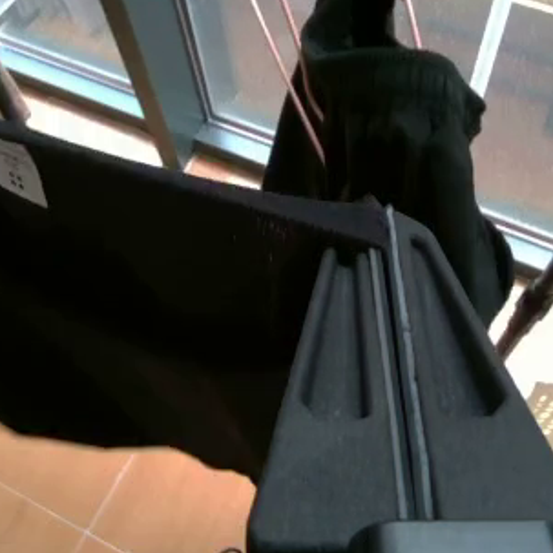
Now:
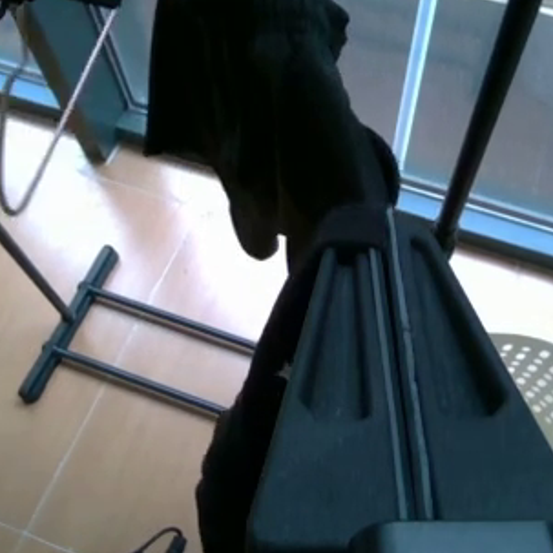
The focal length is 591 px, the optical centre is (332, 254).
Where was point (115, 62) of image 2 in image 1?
[200, 77]
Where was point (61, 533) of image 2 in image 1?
[119, 537]
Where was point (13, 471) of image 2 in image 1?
[78, 471]
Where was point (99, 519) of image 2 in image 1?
[156, 527]
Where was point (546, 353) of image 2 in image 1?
out of view
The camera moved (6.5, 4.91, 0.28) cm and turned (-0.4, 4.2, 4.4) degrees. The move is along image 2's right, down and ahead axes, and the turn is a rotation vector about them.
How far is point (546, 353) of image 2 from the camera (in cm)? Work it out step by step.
Same point in image 1: out of view, so can't triangulate
Estimated depth ≈ 110.1 cm
